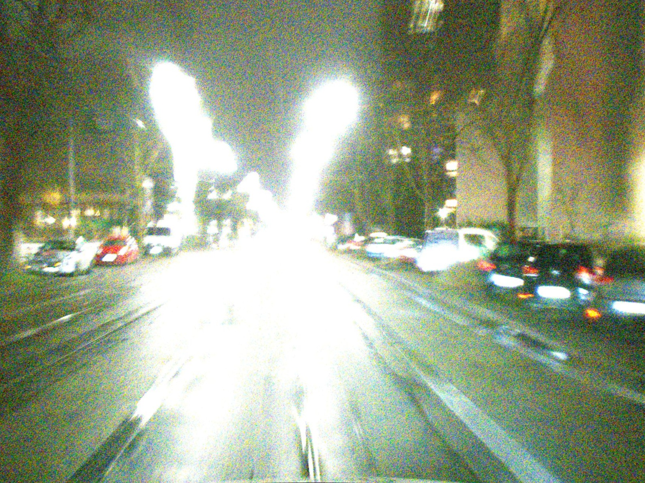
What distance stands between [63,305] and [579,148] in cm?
2736

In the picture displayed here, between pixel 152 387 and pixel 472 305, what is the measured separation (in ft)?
32.8

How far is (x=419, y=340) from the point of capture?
32.0 feet

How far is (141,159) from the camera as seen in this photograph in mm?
37892

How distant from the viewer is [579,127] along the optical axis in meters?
33.3

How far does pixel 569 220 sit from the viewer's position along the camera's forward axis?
3355cm

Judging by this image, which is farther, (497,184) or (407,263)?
(497,184)

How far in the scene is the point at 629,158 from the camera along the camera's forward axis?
32.4m

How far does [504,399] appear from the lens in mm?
6608

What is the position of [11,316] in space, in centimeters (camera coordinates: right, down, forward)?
(-607, 140, 1261)

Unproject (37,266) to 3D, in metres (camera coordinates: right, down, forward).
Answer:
(-10.75, 0.89, 24.34)

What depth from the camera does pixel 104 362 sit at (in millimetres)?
7781

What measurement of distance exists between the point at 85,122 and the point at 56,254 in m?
58.7

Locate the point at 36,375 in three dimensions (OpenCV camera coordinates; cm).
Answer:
(-319, 143, 721)

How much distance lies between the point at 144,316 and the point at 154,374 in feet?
17.6

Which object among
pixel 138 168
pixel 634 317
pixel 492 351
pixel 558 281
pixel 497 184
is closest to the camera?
pixel 492 351

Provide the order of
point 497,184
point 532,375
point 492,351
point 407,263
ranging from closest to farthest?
point 532,375
point 492,351
point 407,263
point 497,184

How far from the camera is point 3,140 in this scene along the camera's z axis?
25.5 m

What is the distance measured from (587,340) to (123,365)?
22.3 ft

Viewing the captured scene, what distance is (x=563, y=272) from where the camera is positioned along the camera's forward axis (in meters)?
12.5

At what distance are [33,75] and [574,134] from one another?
1010 inches

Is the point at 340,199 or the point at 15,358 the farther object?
the point at 340,199

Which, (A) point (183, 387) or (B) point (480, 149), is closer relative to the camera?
(A) point (183, 387)
